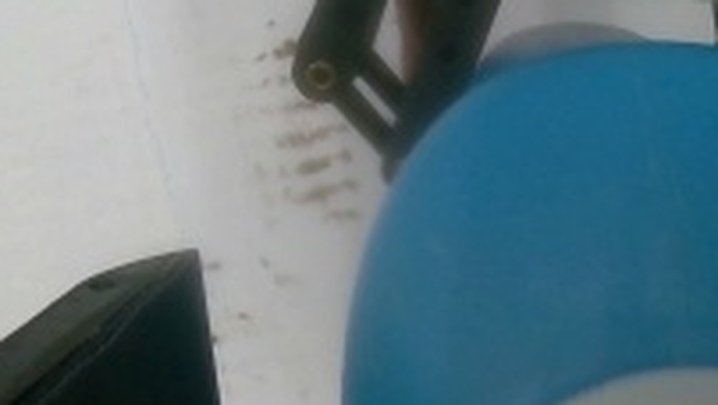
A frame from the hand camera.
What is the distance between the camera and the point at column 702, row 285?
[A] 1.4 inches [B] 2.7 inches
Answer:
B
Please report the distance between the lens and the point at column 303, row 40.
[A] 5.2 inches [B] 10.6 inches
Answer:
A
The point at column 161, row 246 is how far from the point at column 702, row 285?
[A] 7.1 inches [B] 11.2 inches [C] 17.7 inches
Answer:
B
